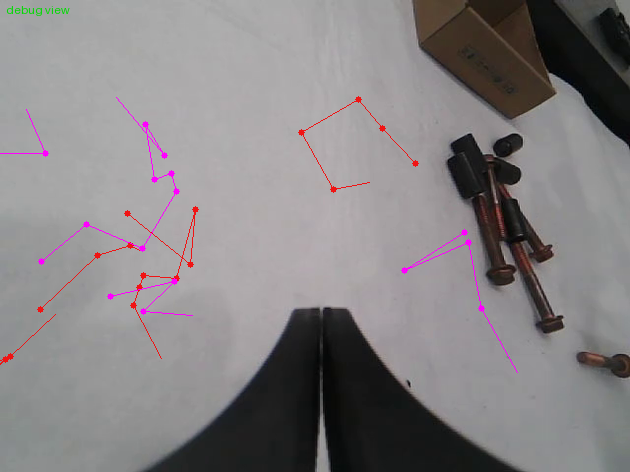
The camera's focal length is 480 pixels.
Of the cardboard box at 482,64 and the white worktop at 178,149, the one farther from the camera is the cardboard box.
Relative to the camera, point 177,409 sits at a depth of 170 millimetres.
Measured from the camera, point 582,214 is 531 millimetres away.
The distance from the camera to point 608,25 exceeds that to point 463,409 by 513 millimetres.
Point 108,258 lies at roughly 176 millimetres from the camera.
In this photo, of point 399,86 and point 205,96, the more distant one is point 399,86.
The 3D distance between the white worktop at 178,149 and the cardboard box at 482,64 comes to 325 millimetres.
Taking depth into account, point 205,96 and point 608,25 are 794 millimetres apart.
